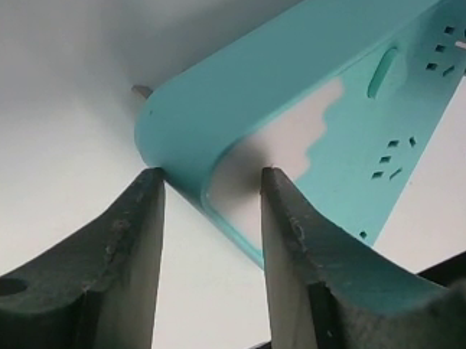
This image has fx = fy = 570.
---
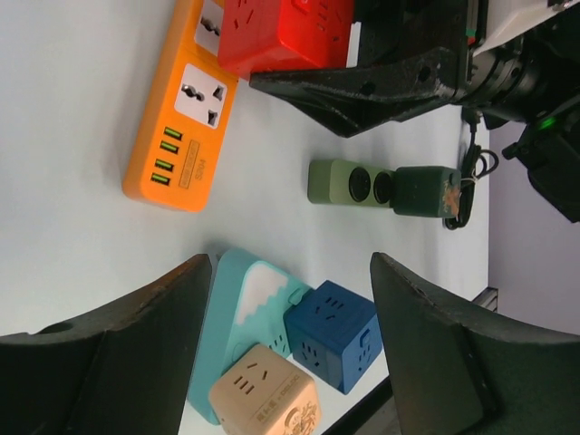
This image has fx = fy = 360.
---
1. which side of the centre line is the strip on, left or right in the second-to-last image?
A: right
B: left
A: right
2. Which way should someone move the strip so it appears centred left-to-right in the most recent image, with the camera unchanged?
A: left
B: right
B: right
